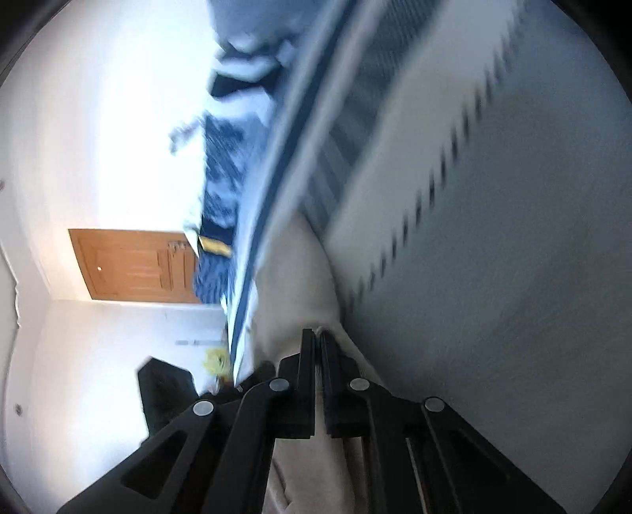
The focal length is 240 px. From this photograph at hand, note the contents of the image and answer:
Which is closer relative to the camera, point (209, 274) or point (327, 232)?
point (327, 232)

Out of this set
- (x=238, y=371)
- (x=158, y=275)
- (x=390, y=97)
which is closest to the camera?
(x=390, y=97)

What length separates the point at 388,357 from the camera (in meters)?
0.139

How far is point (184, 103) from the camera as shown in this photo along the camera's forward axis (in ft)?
4.122

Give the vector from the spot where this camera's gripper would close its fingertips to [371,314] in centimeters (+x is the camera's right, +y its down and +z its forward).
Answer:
(4.0, -0.7, 2.9)

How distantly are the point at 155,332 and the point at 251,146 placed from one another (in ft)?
7.923

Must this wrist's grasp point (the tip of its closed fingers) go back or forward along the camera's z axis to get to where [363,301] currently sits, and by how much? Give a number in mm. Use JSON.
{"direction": "forward", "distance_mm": 39}

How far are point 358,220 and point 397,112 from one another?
0.088 meters

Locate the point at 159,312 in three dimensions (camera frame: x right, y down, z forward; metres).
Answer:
(-1.775, 0.492, 2.397)

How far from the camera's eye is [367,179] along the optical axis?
0.555 ft

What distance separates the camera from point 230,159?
77.4 centimetres

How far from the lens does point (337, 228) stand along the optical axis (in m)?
0.207

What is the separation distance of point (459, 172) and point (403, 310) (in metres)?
0.083

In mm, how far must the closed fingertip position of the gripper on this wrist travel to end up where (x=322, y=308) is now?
43

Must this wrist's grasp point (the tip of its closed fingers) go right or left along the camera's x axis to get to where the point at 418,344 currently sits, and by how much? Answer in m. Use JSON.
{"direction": "right", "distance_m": 0.057}

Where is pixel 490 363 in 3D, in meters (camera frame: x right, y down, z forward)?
(0.077, 0.040, 0.078)

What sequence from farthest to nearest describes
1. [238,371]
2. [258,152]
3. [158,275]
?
[158,275] > [238,371] > [258,152]

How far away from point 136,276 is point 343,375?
2.763m

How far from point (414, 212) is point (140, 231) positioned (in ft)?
7.846

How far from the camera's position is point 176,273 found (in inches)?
88.89

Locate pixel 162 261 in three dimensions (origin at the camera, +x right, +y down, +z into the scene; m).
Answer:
(-1.501, -0.092, 2.112)

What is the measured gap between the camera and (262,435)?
5.4 cm

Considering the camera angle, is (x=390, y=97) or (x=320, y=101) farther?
(x=320, y=101)

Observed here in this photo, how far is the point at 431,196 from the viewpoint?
11.5 centimetres

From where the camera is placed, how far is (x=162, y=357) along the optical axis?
2.075 metres

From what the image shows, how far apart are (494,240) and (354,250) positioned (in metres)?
0.111
